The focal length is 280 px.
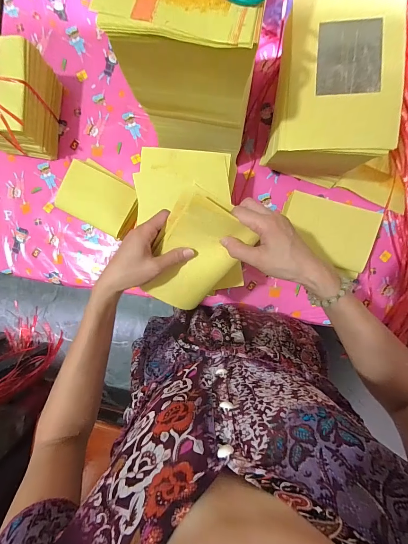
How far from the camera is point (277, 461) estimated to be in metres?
0.205

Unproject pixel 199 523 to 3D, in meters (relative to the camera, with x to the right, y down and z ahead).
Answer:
(-0.003, 0.152, 0.163)

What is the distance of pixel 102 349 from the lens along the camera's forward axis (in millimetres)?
373

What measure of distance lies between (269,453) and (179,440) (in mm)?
69

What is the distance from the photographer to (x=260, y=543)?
0.478 feet

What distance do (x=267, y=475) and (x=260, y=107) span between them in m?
0.651

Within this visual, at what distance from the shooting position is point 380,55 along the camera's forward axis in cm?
44.5

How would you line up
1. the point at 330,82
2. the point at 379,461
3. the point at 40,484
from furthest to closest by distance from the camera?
the point at 330,82
the point at 40,484
the point at 379,461

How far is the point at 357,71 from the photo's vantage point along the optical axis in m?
0.446

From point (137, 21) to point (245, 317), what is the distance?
41.5 cm

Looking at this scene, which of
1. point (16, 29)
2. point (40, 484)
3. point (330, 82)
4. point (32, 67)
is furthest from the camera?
point (16, 29)

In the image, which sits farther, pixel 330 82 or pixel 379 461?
pixel 330 82

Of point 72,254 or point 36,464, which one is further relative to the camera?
point 72,254

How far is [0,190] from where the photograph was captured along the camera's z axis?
24.50 inches

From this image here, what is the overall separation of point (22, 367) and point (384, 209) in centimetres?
134.6

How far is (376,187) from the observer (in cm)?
62.1

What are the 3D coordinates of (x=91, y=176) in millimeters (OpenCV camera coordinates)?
(-237, -197, 593)

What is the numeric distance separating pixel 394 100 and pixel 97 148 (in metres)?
0.550

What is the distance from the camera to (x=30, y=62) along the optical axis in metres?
0.511

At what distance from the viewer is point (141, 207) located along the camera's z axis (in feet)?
1.711

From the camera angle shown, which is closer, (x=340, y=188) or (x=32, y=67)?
(x=32, y=67)

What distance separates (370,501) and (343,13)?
1.940 feet

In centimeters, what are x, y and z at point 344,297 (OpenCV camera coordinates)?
(16.4, 3.1, 34.1)
